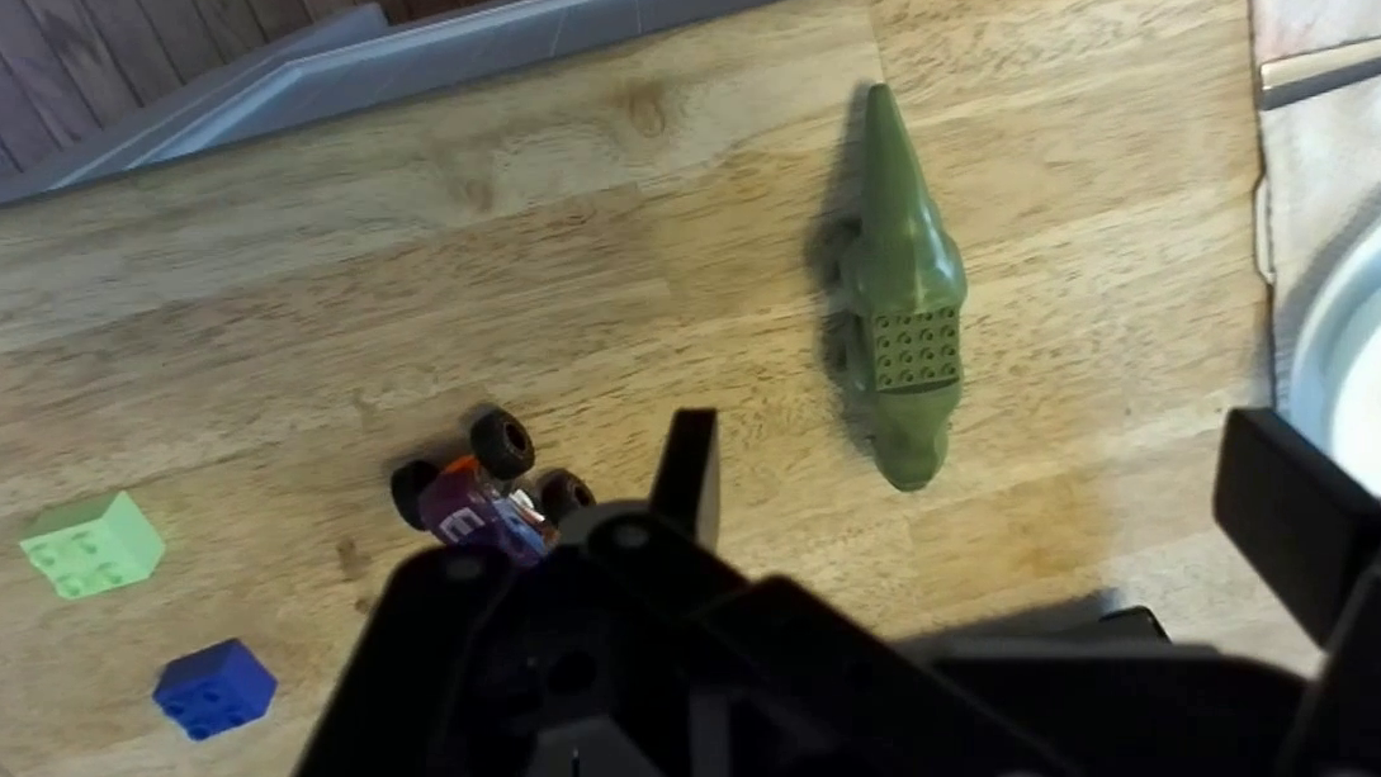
(1) Does the green reptile toy @ 912,289 have a width larger than 3 centimetres?
Solution: Yep.
(2) How long is the green reptile toy @ 912,289 in actual size?
Solution: Looks like 14.7 centimetres.
(3) Determine the distance from the butcher-block table @ 552,282 to the green reptile toy @ 912,289.
Solution: Approximately 14.0 centimetres.
(4) distance from camera to the butcher-block table @ 552,282?
Solution: I'd estimate 35.9 centimetres.
